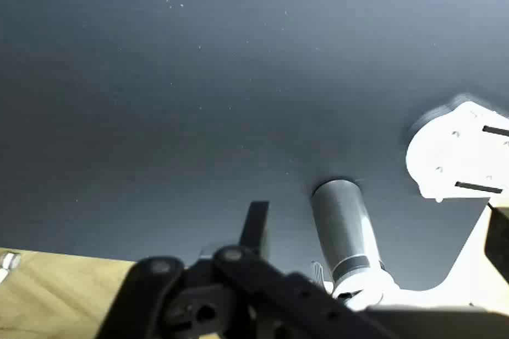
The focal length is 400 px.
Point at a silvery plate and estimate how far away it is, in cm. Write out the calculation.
Location: (462, 158)
Edge pixels: (458, 197), (501, 113)
Size in pixels = sqrt((501 - 458)^2 + (197 - 113)^2) = 94 px
True size: about 16.8 cm
Depth = focal length * true size / size in pixels = 400 * 16.8 / 94 = 71.5 cm
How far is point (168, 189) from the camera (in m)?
0.705
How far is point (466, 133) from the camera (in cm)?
68.9
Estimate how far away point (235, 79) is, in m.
0.619
